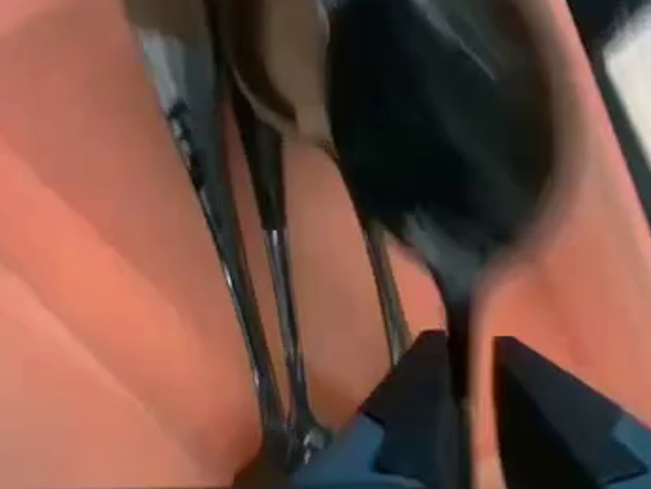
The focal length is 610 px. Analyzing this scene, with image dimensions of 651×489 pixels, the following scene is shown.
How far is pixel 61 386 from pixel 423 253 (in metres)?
0.11

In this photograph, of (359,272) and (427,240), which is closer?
(427,240)

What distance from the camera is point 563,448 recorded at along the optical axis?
64 millimetres

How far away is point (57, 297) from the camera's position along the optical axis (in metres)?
0.16

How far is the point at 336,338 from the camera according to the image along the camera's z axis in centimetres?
17.2

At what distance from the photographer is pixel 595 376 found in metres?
0.16

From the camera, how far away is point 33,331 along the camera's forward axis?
16.2 centimetres

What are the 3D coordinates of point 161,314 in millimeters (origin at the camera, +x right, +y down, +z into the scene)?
(-40, 18, 163)

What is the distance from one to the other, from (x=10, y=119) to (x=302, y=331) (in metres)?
0.08

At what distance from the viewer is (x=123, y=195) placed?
0.15 meters

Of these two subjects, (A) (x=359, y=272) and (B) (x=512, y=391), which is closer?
(B) (x=512, y=391)

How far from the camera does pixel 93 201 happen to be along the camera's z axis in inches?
5.95

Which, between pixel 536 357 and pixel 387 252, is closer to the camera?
pixel 536 357

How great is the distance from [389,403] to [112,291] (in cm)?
10.3

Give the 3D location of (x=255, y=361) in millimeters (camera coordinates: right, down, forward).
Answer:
(-18, 32, 171)

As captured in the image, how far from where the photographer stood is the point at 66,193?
150mm

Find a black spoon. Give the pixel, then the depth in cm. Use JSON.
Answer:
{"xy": [444, 102], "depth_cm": 9.2}

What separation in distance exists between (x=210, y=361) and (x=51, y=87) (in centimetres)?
7.5
